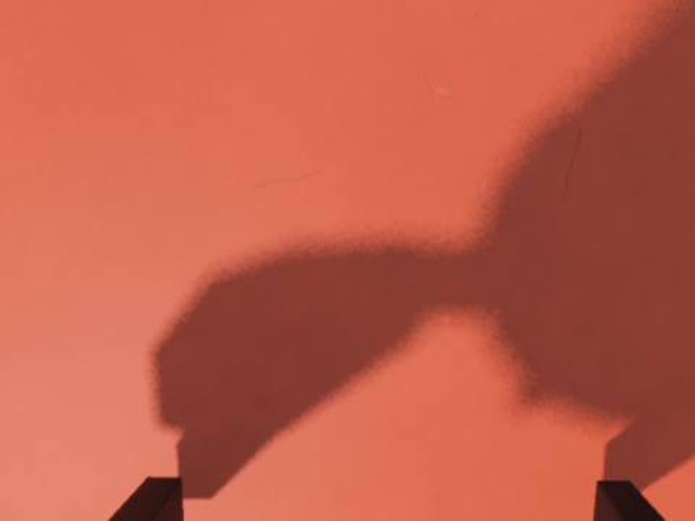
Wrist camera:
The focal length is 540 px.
Operator: Range to point (678,281) in cm?
Robot: 8.8 centimetres.
Operator: What's the as-the-crow-flies distance from point (354,358) to point (184,468) in cm?
Robot: 3.7 centimetres.
Operator: From the camera, how far is point (184,468) in cm?
Robot: 10.0 centimetres.
Operator: how far point (254,316) from point (32,387)
Give it in cm.
Robot: 4.1 centimetres.
Operator: Is distance camera to point (301,225) smaller than 5.6 centimetres?
Robot: No.
Operator: Depth reading at point (32,387) in cm?
Robot: 9.9 centimetres.
Operator: From the viewpoint of this shot, is point (354,358) under 5 centimetres away?
Robot: No.
Operator: distance from camera to point (254,316) in cm?
Robot: 9.4 centimetres.
